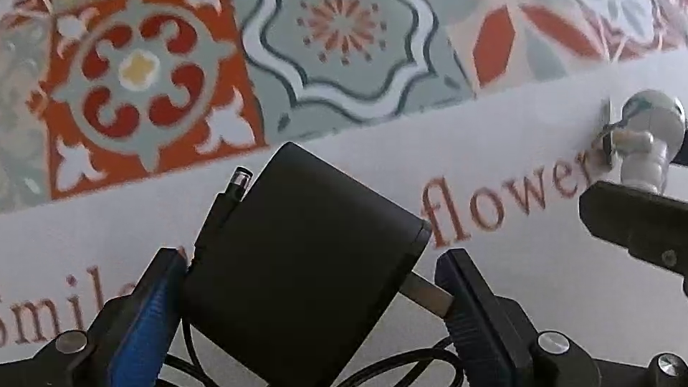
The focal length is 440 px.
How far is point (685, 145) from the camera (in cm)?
12.0
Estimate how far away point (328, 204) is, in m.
0.099
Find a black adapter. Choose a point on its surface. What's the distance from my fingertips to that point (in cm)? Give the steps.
Where the fingertips would meet: pixel (310, 258), depth ≈ 13.1 cm
Black adapter: pixel (289, 282), depth ≈ 9.5 cm
Forward = object depth − fingertip depth = 9.5 − 13.1 = -3.6 cm
Right of the fingertips ≈ -0.4 cm
Down from the fingertips ≈ -0.4 cm
Distance = √(forward² + right² + down²) = √((-3.6)² + (-0.4)² + (-0.4)²) = 3.6 cm
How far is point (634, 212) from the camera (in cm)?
9.6
